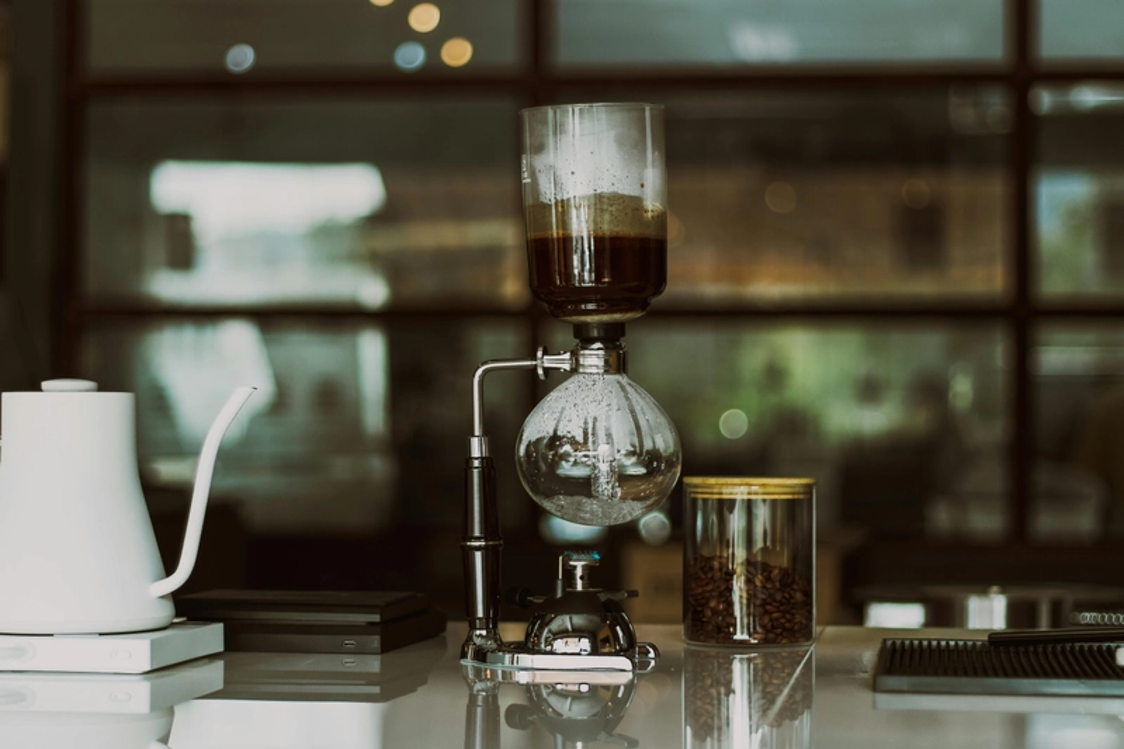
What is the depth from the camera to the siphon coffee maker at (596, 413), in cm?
156.0
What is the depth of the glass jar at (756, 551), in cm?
162.1
